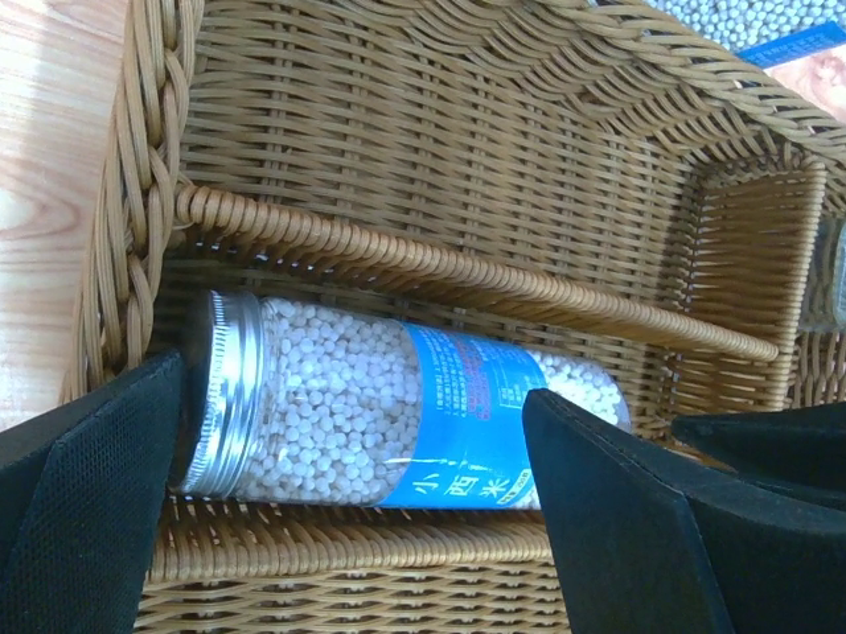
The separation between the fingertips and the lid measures 0.037m.
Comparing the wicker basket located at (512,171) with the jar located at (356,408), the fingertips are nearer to the jar.
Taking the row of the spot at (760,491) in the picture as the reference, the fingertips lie above it.
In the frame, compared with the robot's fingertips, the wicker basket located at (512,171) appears higher.
